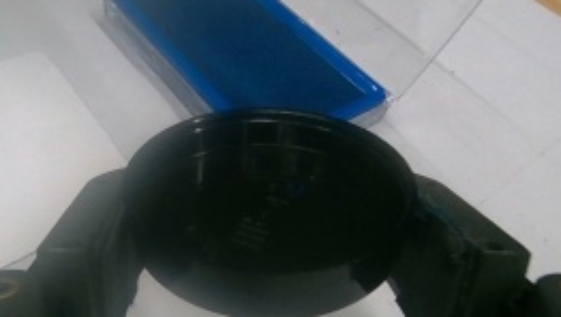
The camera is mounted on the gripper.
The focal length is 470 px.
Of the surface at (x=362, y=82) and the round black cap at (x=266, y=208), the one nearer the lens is the round black cap at (x=266, y=208).
